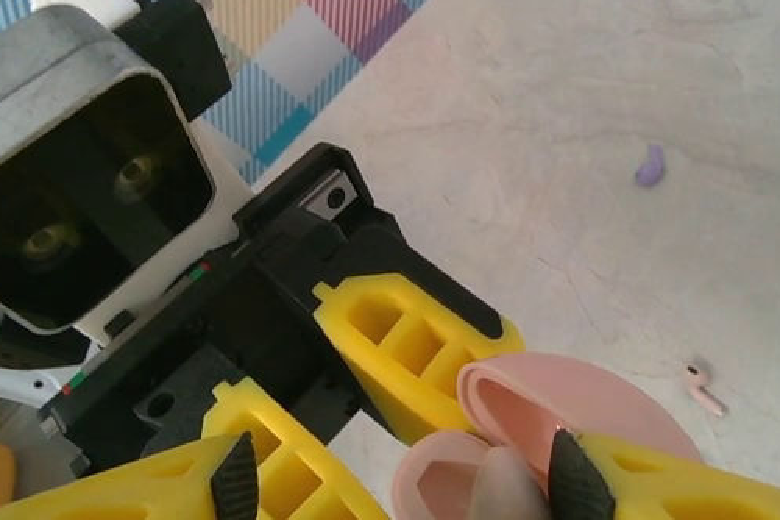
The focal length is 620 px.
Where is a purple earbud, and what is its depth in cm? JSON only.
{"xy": [652, 166], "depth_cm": 43.0}
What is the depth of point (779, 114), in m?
0.401
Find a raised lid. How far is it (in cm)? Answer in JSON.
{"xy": [588, 395], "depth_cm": 9.3}
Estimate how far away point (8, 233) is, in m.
0.089
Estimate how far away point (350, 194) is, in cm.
16.3
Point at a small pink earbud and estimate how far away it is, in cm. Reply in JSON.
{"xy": [701, 392], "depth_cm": 35.0}
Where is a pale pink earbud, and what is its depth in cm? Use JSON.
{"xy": [504, 519], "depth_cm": 8.6}
